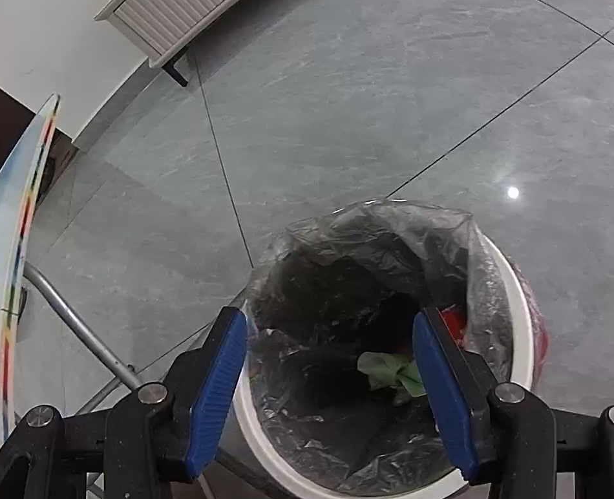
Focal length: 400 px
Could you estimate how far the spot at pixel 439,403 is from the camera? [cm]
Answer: 8.8 centimetres or so.
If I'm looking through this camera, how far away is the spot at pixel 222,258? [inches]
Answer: It's roughly 31.8 inches from the lens.
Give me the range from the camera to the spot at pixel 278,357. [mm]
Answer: Roughly 339 millimetres from the viewpoint.
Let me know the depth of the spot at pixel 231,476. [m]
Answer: It's roughly 0.609 metres from the lens.
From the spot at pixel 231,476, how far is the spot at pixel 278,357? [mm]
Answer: 422 millimetres
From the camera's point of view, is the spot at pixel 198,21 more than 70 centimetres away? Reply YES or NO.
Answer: YES
